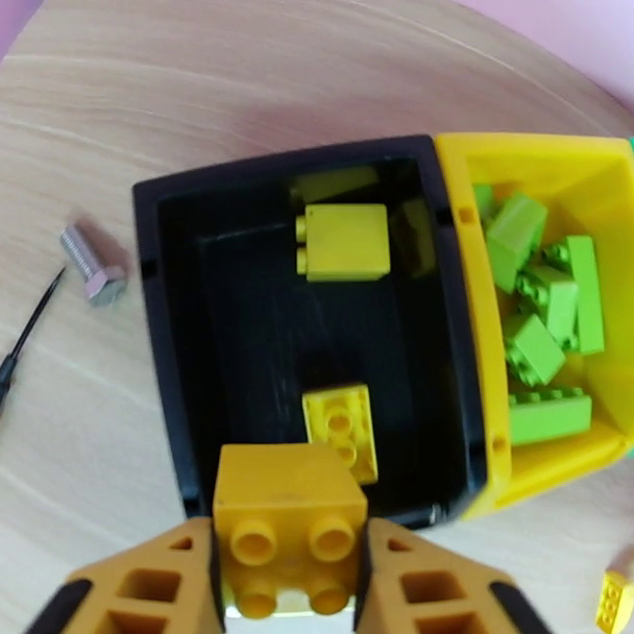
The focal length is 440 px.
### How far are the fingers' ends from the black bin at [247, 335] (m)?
About 0.150 m.

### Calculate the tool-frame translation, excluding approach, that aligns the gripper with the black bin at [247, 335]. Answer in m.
Left by 0.022 m, down by 0.027 m.

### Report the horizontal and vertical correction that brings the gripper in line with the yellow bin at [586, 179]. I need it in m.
Right by 0.167 m, up by 0.069 m.

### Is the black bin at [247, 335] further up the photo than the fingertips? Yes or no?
Yes.

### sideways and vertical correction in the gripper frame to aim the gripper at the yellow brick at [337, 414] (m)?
Right by 0.022 m, down by 0.048 m.

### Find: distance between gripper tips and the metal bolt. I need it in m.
About 0.170 m.

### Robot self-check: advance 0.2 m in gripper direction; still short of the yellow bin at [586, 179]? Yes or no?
No.

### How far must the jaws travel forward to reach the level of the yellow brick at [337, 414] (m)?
About 0.105 m.

